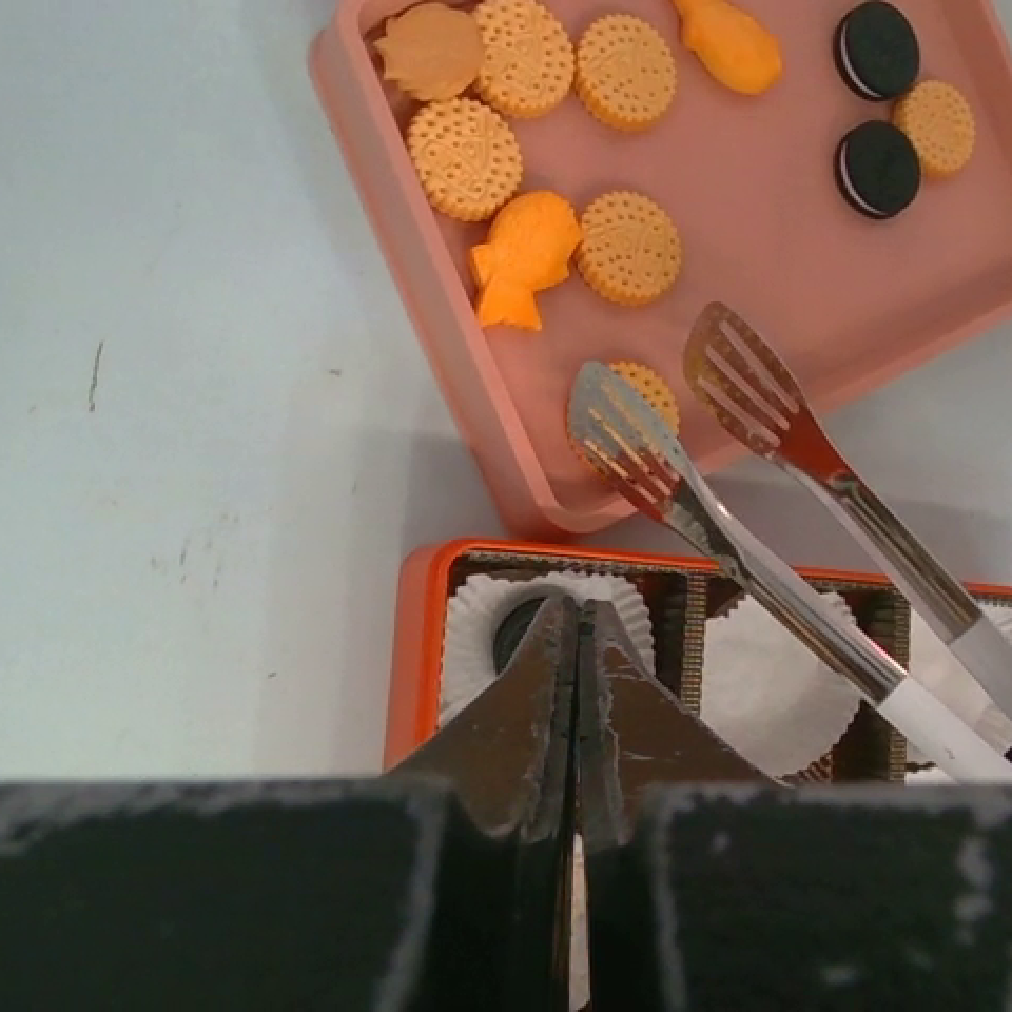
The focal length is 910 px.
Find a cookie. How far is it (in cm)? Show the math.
Location: (631, 243)
Opposite edges: (624, 304), (636, 193)
Size in the image = √((636 − 624)² + (304 − 193)²) = 112 px
True size ≈ 5.0 cm
Distance from the camera = focal length × true size ÷ size in the image = 910 × 5.0 ÷ 112 = 40.6 cm
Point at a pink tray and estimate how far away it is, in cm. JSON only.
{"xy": [871, 275], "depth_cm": 44.9}
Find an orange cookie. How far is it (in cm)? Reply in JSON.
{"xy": [648, 386], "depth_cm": 37.8}
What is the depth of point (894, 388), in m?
0.464
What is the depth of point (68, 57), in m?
0.325
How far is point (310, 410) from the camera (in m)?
0.349
